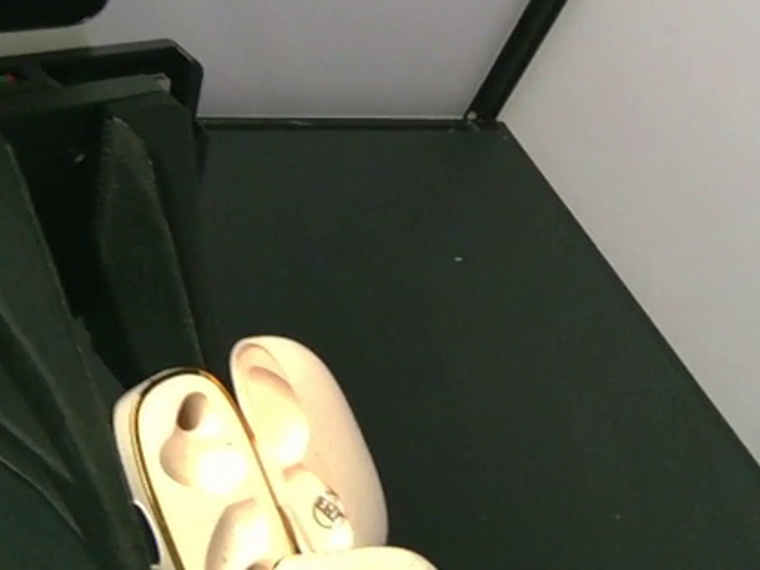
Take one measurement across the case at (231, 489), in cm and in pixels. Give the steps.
Real span ≈ 4.3 cm
Edge pixels: (149, 523), (363, 437)
Apparent span = √((363 - 149)² + (523 - 437)²) = 231 px
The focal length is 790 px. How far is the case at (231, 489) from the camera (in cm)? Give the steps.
Depth = focal length · real span / apparent span = 790 · 4.3 / 231 = 14.7 cm
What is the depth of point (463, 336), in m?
0.698
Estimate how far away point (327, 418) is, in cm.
15.7
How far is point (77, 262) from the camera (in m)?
0.182
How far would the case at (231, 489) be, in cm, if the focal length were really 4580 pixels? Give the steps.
Depth = focal length · real span / apparent span = 4580 · 4.3 / 231 = 85.3 cm
